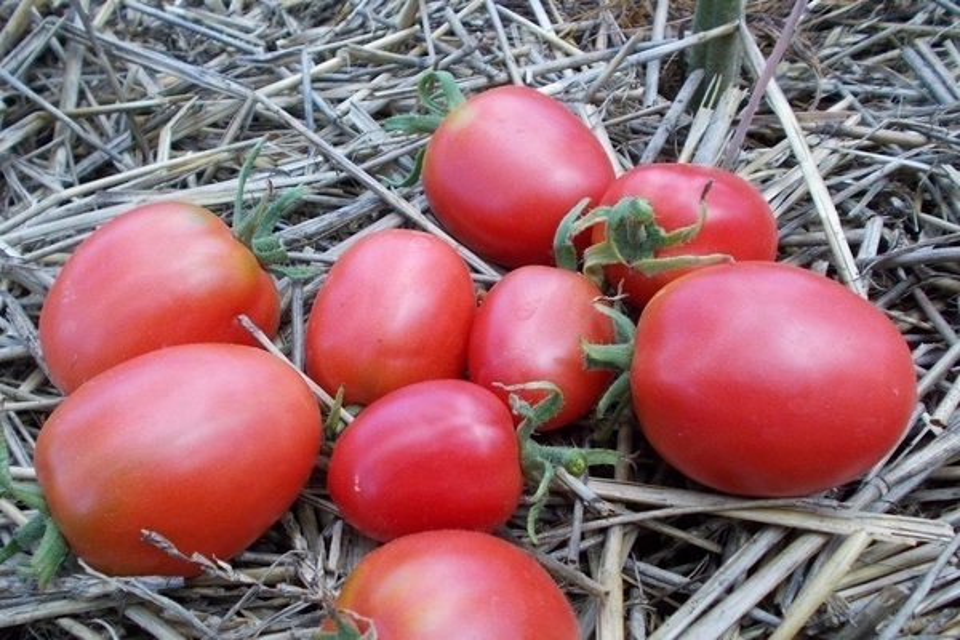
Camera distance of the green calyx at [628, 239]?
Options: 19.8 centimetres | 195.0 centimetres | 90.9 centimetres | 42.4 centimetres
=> 42.4 centimetres
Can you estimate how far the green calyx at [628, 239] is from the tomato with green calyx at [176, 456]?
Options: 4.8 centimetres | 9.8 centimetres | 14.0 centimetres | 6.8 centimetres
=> 14.0 centimetres
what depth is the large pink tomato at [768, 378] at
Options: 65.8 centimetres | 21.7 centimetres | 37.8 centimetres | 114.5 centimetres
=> 37.8 centimetres
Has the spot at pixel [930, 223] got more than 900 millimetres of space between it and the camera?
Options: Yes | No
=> No
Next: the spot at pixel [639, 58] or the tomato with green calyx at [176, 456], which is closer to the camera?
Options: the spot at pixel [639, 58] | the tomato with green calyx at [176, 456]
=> the tomato with green calyx at [176, 456]
